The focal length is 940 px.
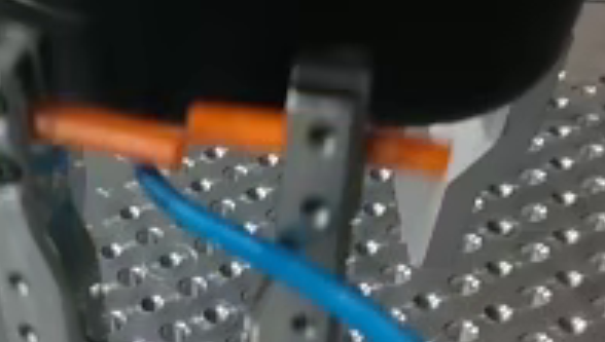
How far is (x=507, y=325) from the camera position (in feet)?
0.92

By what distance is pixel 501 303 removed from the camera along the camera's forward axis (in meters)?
0.29

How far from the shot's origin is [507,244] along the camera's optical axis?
309 mm

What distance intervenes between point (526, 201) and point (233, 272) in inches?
4.12

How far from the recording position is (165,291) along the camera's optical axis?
279 millimetres

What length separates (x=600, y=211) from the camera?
0.33 metres

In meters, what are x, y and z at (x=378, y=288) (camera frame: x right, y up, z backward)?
(0.023, -0.035, -0.288)

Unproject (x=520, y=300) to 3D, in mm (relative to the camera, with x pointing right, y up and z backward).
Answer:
(64, -39, -289)

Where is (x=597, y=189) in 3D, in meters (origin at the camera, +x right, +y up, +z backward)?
(0.100, -0.007, -0.339)

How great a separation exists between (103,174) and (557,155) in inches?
6.36

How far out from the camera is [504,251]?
0.31 metres

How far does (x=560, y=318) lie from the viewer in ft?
0.93

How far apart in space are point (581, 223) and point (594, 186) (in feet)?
0.08

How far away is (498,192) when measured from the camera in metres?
0.33

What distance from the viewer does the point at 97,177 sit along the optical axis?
12.79 inches
